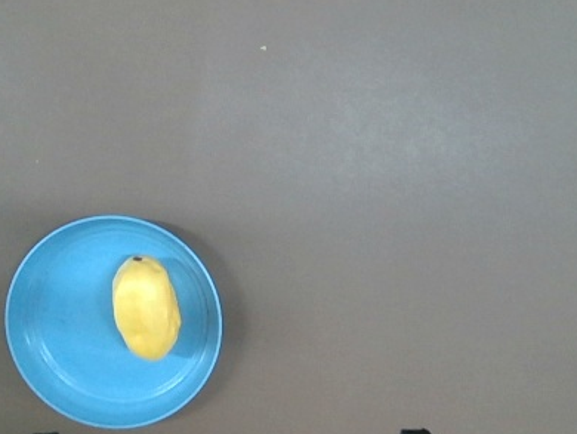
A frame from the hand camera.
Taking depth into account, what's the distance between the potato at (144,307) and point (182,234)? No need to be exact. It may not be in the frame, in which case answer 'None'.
3 inches
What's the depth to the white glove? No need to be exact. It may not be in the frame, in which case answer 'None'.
None
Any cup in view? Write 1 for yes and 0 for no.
0
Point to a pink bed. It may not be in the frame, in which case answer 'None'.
None
